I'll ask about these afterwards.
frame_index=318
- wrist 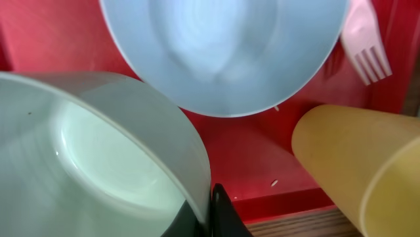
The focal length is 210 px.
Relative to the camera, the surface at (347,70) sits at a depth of 173 mm.
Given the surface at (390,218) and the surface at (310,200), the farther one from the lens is the surface at (310,200).
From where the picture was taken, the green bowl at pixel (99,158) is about 136 mm away.
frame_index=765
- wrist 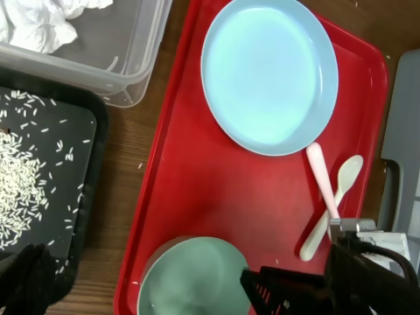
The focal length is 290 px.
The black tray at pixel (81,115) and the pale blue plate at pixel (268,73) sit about 218 mm from each other.
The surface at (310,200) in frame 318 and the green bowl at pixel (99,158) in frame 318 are 185 mm apart.
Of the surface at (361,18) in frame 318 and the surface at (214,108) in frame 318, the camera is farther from the surface at (361,18) in frame 318.
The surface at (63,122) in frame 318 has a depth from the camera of 121 mm.
